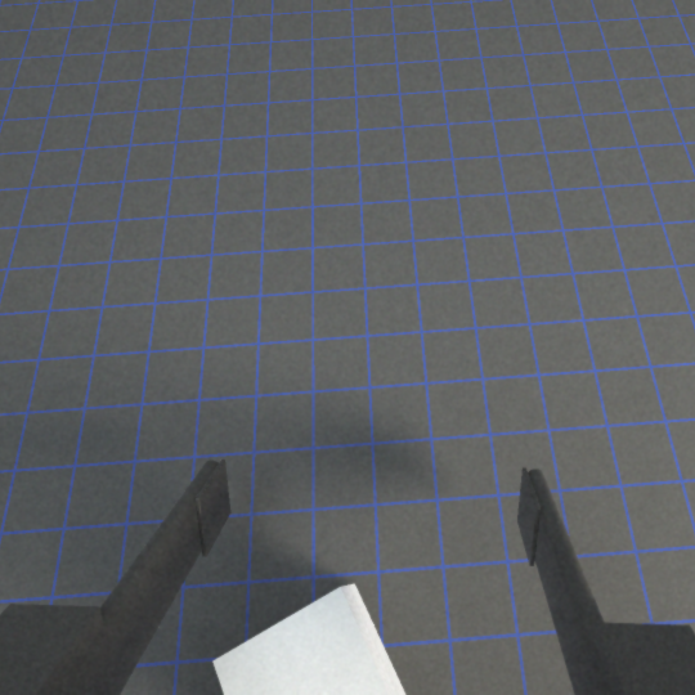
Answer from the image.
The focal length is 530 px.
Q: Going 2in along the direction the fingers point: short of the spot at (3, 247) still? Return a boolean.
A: true
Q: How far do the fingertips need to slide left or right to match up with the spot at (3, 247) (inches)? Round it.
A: left by 5in
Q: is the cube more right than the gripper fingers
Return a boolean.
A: false
